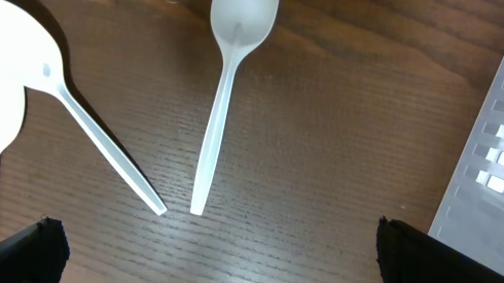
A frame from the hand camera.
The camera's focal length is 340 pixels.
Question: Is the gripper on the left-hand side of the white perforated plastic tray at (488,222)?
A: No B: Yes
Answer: B

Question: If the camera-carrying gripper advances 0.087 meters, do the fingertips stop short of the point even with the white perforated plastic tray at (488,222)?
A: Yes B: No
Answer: B

